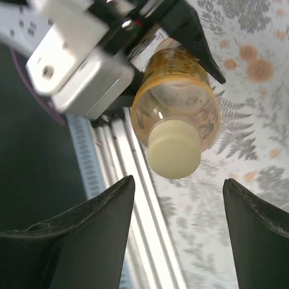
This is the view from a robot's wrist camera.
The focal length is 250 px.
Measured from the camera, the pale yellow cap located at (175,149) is 0.139 m away.
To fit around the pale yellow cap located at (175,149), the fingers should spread 0.030 m.
